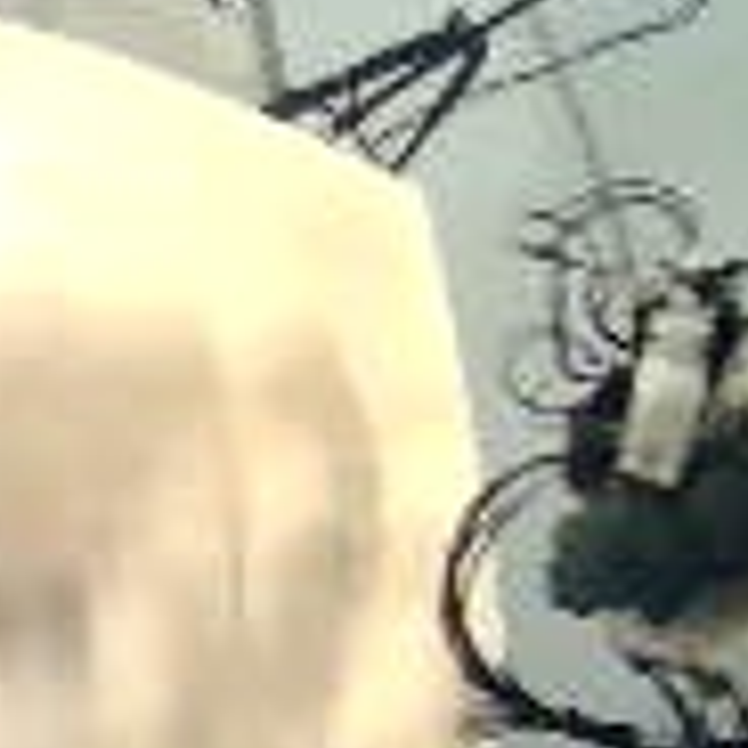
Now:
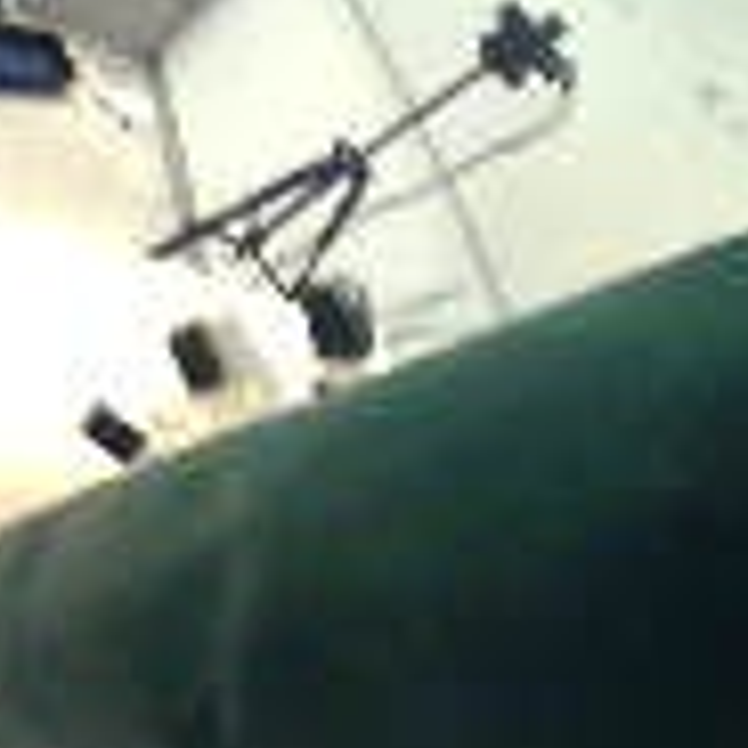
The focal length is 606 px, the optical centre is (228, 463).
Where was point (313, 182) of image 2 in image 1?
[419, 61]
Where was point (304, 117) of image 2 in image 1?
[410, 1]
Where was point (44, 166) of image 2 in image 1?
[130, 35]
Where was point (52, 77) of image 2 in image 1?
out of view
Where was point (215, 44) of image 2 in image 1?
out of view
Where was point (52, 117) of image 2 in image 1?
out of view
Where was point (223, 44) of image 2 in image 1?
out of view
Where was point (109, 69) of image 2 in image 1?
out of view
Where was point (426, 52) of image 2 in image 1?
out of view
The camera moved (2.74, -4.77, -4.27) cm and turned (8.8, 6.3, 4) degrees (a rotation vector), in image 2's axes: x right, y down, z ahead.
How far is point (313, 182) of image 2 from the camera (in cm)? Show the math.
Match in image 1: (419, 61)
Lens distortion: too large to triangulate
Depth by eye ≈ 98.3 cm
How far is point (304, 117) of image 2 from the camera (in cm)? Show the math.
Match in image 1: (410, 1)
Lens distortion: too large to triangulate
Depth by eye ≈ 157.3 cm
